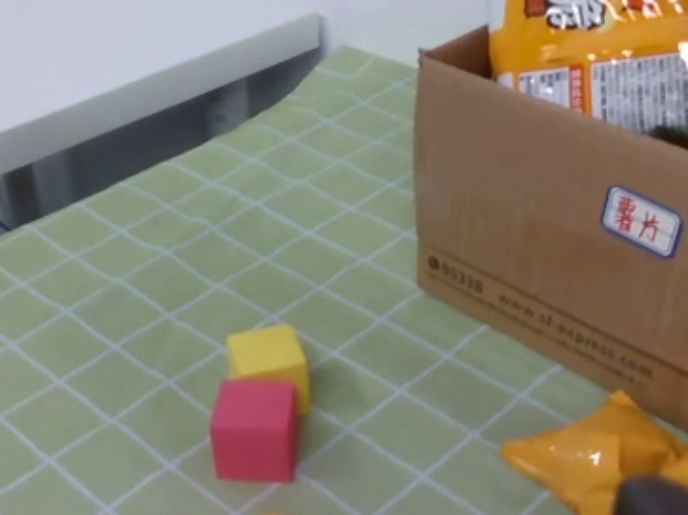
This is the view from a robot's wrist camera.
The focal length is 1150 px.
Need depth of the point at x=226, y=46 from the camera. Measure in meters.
roughly 0.967 meters
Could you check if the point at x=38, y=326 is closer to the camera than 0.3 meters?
no
